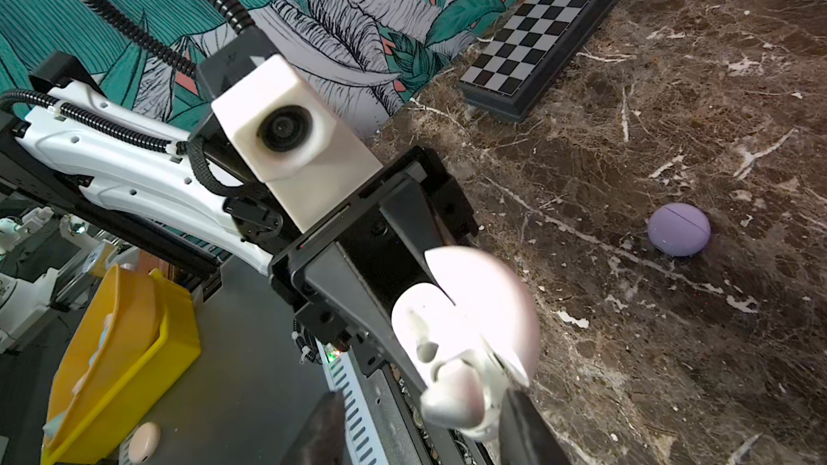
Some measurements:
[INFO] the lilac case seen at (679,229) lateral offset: Right 24.2 cm
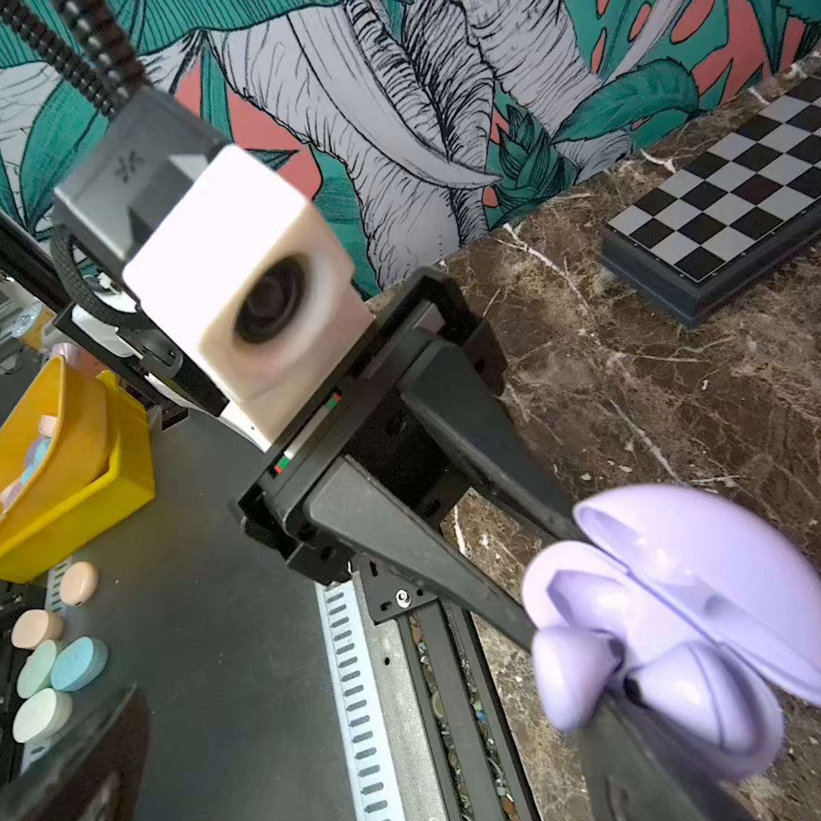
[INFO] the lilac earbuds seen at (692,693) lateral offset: Right 5.7 cm
